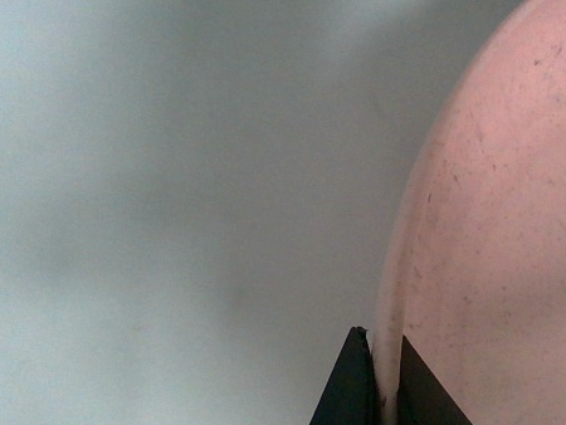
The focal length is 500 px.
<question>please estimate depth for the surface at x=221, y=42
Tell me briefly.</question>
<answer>Along the camera's viewing axis, the surface at x=221, y=42 is 15.7 centimeters out.</answer>
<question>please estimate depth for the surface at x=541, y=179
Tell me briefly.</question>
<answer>Along the camera's viewing axis, the surface at x=541, y=179 is 13.6 centimeters out.</answer>
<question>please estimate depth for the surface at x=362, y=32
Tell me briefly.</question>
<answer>Along the camera's viewing axis, the surface at x=362, y=32 is 16.1 centimeters out.</answer>
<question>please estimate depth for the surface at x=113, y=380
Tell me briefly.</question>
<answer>Along the camera's viewing axis, the surface at x=113, y=380 is 14.2 centimeters out.</answer>
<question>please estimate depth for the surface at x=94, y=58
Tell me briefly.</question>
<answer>Along the camera's viewing axis, the surface at x=94, y=58 is 15.4 centimeters out.</answer>
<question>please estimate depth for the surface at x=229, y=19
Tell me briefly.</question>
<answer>Along the camera's viewing axis, the surface at x=229, y=19 is 15.8 centimeters out.</answer>
